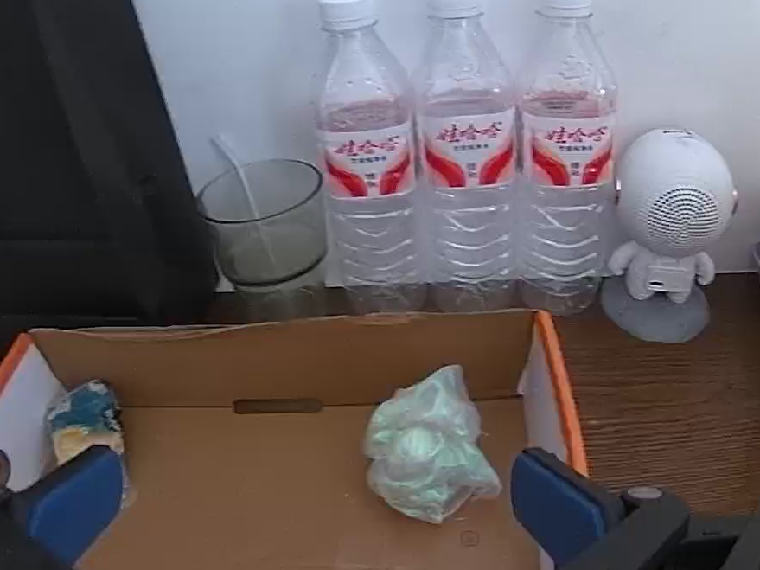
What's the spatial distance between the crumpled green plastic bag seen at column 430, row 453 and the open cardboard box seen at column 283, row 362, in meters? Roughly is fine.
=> 0.11 meters
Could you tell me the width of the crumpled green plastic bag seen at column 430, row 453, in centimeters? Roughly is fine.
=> 6 centimeters
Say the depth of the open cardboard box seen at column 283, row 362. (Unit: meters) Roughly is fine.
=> 0.39 meters
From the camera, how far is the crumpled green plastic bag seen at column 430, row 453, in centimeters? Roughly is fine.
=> 31 centimeters
